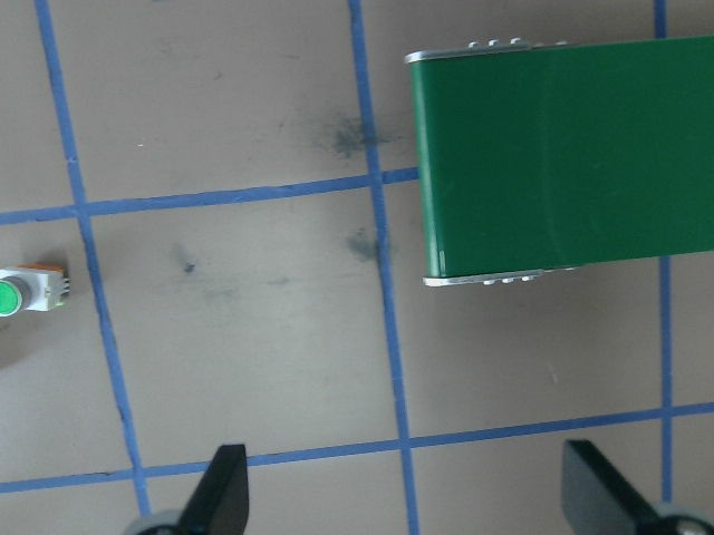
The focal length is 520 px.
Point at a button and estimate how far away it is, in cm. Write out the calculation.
Position in the image: (28, 292)
Edges: (31, 266), (36, 311)
Span in pixels = √((36 - 31)² + (311 - 266)²) = 45 px
True span ≈ 3.6 cm
Distance = focal length · true span / span in pixels = 520 · 3.6 / 45 = 41.6 cm
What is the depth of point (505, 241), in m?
0.365
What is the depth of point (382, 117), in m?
0.418
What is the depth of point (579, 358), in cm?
45.7
